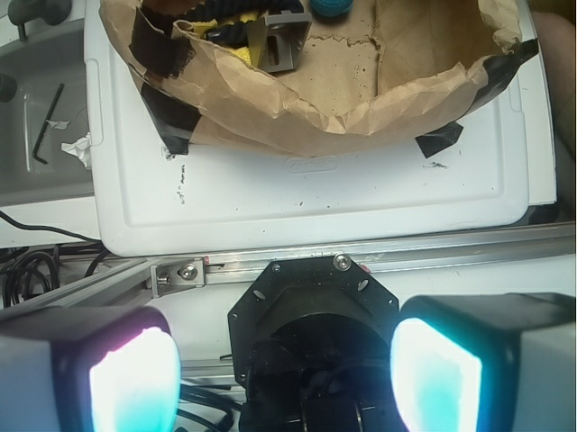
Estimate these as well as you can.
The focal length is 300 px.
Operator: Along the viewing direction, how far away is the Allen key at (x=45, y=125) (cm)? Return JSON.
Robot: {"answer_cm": 32.6}
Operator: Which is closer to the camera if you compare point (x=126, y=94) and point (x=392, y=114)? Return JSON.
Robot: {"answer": "point (x=392, y=114)"}
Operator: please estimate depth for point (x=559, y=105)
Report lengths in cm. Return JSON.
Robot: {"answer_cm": 27.5}
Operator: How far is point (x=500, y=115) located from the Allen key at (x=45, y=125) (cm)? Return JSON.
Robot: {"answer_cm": 49.4}
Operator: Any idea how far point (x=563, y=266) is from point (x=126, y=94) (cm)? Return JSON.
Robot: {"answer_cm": 49.3}
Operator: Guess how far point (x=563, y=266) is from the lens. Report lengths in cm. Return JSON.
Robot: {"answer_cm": 28.6}
